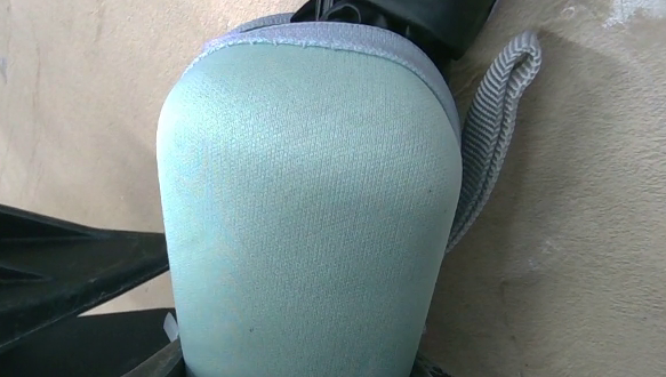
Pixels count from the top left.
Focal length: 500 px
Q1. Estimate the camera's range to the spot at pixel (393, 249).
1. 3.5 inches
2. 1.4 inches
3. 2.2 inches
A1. 1. 3.5 inches

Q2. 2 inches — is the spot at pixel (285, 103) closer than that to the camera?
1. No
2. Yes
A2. 1. No

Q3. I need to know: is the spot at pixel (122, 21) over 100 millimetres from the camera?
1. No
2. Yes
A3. 2. Yes

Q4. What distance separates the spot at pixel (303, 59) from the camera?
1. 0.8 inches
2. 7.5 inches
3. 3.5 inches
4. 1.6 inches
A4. 3. 3.5 inches

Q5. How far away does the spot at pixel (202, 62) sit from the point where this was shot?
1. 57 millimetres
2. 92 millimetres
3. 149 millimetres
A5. 2. 92 millimetres

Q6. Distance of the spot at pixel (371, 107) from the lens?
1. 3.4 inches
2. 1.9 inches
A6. 1. 3.4 inches

